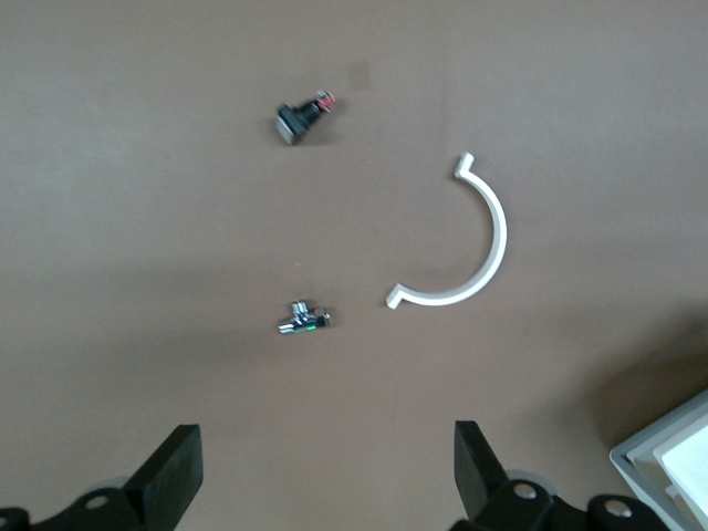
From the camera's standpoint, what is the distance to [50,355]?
52.0 cm

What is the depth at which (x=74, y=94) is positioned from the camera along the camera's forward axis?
1.525 ft

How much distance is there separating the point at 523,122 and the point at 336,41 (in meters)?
0.225

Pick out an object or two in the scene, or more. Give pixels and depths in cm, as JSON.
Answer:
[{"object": "chrome fitting", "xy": [304, 321], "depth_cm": 50.4}]

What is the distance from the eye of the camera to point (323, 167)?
1.591 feet

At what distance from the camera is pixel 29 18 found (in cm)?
45.0

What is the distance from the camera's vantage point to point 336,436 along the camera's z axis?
1.797ft

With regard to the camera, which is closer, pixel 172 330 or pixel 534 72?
pixel 534 72

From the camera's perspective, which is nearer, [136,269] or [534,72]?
[534,72]

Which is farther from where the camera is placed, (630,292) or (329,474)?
(329,474)

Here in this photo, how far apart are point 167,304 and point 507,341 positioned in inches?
16.33

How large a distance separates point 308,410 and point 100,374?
0.856ft

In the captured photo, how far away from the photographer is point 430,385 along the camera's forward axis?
53.7 centimetres

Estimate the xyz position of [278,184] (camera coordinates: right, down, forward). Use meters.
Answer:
(-0.090, -0.098, 0.487)

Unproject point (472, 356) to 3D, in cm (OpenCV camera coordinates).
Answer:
(14.3, 10.7, 53.1)

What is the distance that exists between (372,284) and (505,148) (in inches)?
8.56

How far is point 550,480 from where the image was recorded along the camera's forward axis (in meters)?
0.567

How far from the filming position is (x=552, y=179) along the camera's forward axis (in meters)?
0.492
